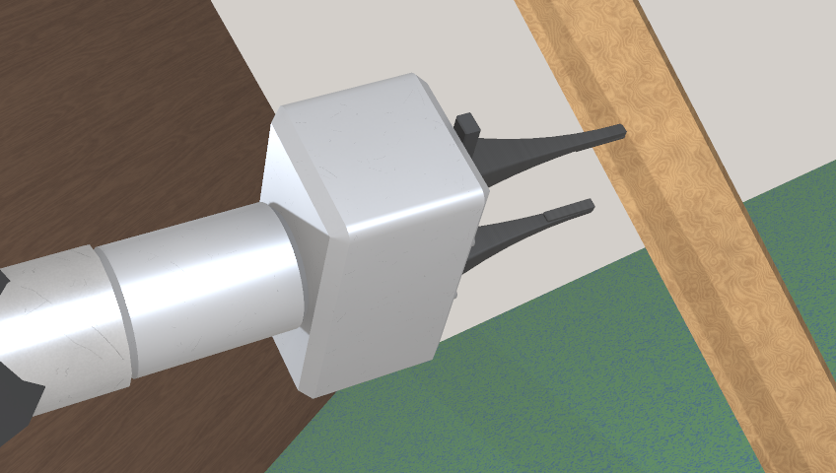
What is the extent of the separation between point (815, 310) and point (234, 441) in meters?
1.819

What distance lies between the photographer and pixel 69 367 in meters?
0.513

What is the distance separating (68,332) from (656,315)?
3.691 meters

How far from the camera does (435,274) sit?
1.823 ft

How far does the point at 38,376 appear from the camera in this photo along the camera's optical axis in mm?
509

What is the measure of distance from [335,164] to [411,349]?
0.328 ft

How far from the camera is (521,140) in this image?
57.5cm

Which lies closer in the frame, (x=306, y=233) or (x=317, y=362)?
(x=306, y=233)

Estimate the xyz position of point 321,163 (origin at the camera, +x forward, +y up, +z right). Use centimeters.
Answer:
(52.4, 2.4, -3.1)

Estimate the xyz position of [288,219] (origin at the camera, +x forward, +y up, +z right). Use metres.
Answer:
(0.548, 0.006, -0.044)

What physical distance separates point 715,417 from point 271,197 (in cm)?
282.8

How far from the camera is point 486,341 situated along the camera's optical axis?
4.752 metres

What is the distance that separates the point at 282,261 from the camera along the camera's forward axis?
540 mm

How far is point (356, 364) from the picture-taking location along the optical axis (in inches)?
23.04

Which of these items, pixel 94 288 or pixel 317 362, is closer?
pixel 94 288

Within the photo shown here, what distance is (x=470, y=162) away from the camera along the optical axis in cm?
53.8

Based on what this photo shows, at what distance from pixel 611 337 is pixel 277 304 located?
365.7cm

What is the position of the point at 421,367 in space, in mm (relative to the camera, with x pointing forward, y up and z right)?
(4867, -397, 10)

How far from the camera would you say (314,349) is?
0.567m

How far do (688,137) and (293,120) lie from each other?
3.436 feet

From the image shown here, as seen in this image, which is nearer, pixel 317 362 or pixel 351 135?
pixel 351 135
